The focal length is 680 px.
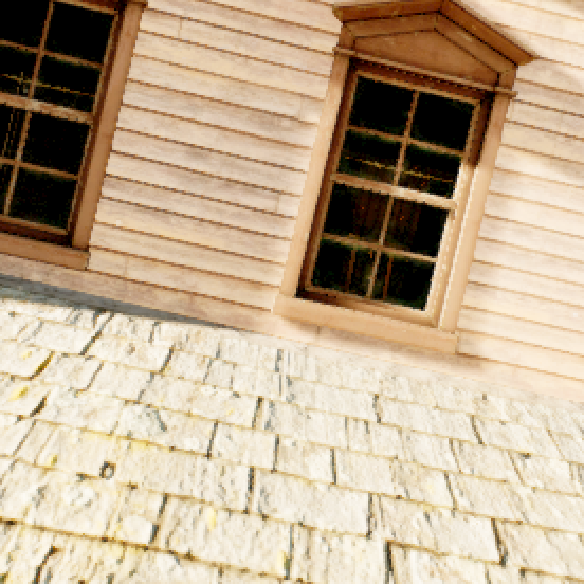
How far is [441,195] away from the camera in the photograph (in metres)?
4.81

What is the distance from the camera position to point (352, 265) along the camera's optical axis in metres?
11.0

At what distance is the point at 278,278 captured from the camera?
462 cm

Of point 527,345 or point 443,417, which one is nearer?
point 443,417

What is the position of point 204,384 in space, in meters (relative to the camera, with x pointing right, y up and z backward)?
(-0.49, -0.50, -3.91)

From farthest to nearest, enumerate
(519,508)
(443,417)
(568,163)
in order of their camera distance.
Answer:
(568,163) → (443,417) → (519,508)

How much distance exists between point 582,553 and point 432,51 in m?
3.10

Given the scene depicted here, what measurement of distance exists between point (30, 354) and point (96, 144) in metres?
1.47

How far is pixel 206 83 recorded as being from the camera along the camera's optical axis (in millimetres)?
4430

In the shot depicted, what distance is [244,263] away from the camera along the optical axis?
15.1ft

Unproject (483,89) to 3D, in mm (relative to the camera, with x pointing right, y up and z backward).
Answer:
(1315, 1395, -4471)

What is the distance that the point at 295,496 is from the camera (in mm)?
3229

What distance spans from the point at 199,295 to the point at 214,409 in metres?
1.11

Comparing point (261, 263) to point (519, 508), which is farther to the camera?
point (261, 263)

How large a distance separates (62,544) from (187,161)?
8.46 ft

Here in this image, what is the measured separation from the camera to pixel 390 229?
1305cm

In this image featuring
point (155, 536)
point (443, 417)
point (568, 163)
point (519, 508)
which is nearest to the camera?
point (155, 536)

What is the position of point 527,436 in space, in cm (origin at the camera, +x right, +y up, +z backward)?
(144, -86, -419)

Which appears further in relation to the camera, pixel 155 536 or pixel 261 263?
pixel 261 263

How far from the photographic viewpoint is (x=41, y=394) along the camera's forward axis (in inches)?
137

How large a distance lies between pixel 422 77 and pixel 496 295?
5.22ft

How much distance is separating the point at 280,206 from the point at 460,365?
165 centimetres

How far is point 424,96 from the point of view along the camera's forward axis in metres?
4.70
